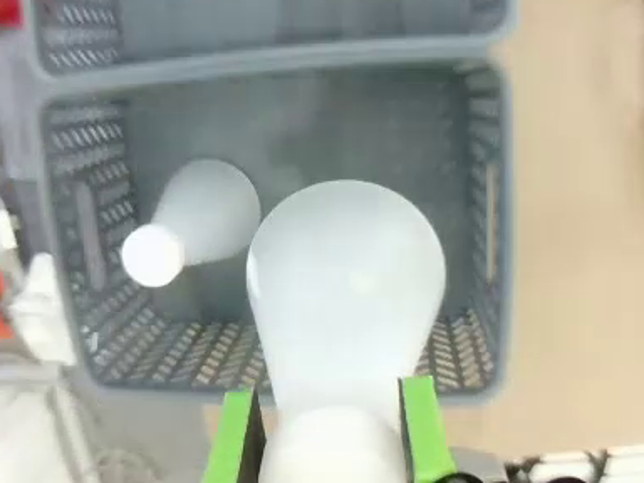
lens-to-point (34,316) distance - 154 cm
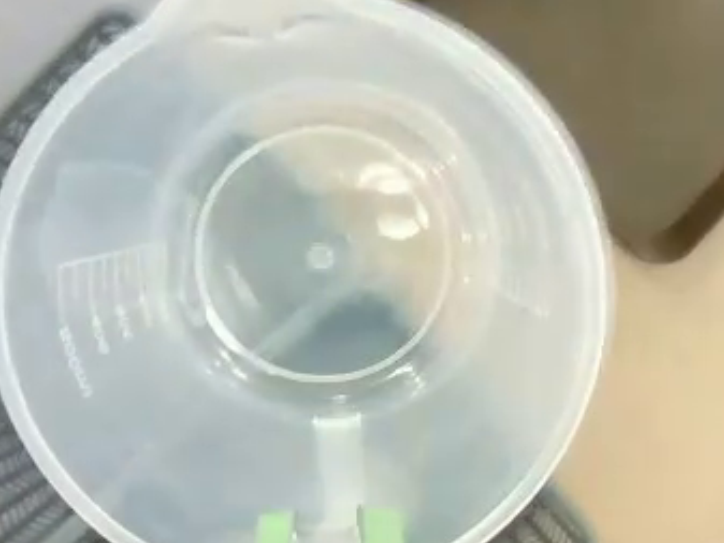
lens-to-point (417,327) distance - 19 cm
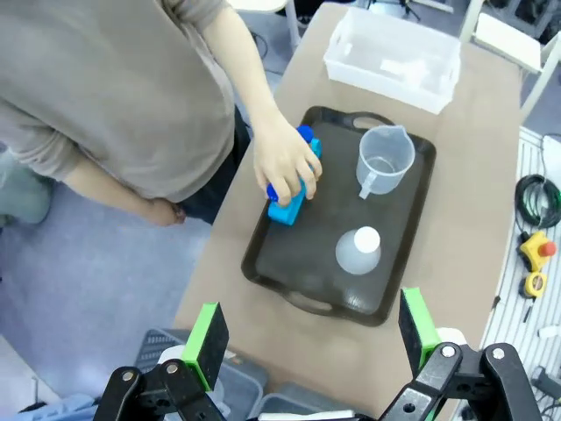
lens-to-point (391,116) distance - 66 cm
